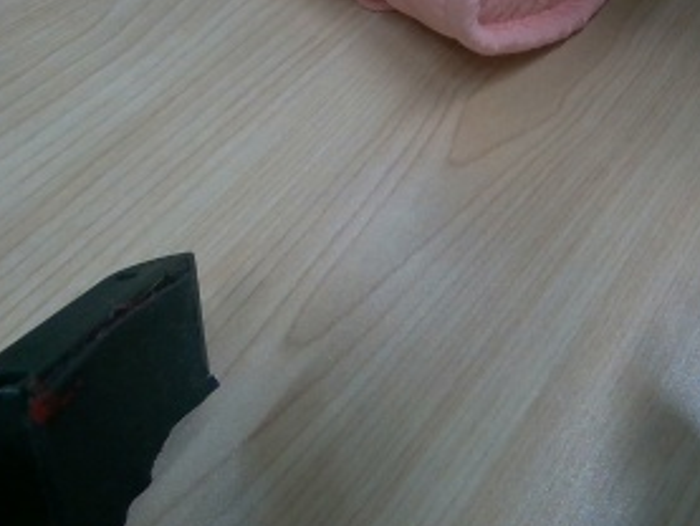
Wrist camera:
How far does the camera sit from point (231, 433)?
11.1cm from the camera.
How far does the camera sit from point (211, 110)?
15.9cm from the camera.
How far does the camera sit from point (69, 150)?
15.9cm from the camera.
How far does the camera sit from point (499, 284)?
11.8cm from the camera.
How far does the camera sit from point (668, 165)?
12.6cm from the camera.
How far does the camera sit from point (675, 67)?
14.2cm from the camera.
